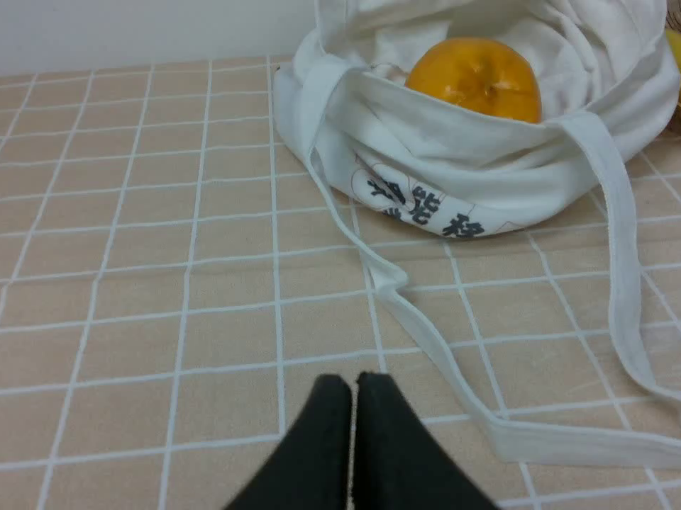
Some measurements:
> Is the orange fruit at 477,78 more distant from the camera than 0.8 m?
no
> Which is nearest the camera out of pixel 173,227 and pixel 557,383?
pixel 557,383
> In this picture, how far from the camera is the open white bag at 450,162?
0.333 m
